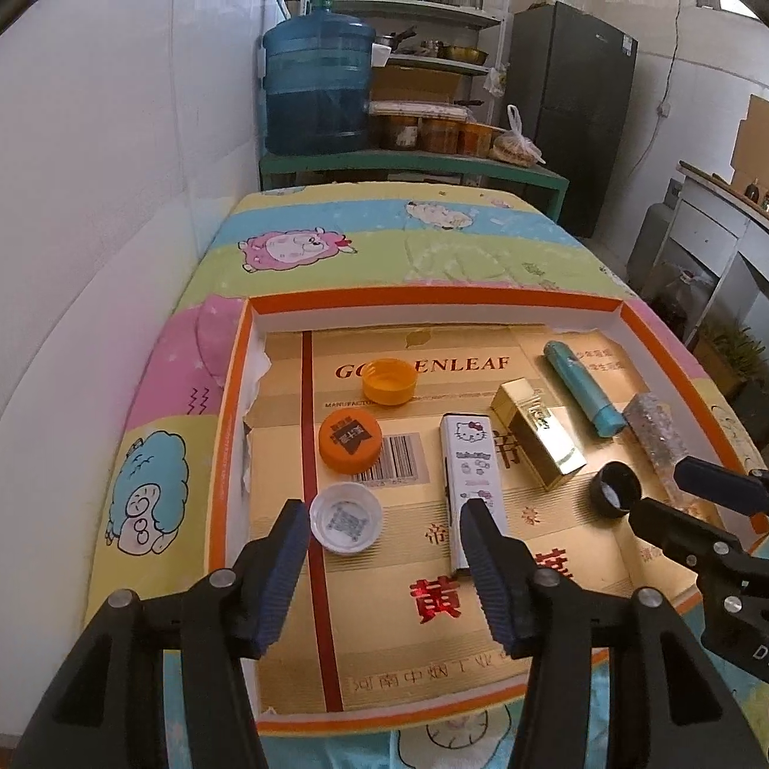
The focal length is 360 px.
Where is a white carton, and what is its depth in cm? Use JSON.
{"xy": [468, 449], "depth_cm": 16.7}
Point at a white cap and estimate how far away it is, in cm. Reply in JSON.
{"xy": [343, 511], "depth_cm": 14.7}
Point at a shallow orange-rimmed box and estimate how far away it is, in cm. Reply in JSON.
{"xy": [517, 310], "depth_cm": 25.3}
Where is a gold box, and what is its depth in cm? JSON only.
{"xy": [551, 449], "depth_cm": 16.3}
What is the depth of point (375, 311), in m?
0.237
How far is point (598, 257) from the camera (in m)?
1.704
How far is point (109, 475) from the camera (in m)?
0.169
